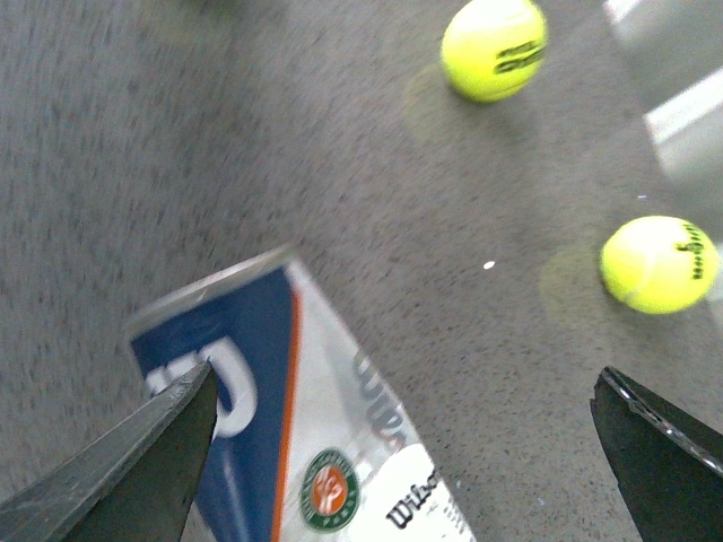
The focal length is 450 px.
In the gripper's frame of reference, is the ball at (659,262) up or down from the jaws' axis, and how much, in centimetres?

down 6.9 cm

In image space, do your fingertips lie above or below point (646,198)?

below

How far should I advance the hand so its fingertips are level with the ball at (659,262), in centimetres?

18.3 cm

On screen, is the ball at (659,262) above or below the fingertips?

above

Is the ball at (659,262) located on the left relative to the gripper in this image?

nope

